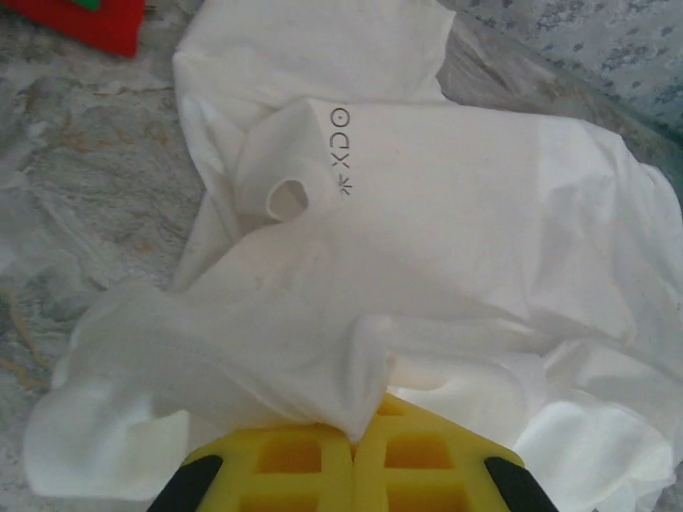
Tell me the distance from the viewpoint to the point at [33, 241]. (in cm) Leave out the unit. 21.8
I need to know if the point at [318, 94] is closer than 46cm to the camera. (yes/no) Yes.
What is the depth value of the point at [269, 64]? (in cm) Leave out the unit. 30.7
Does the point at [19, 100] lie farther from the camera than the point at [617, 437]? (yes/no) No.
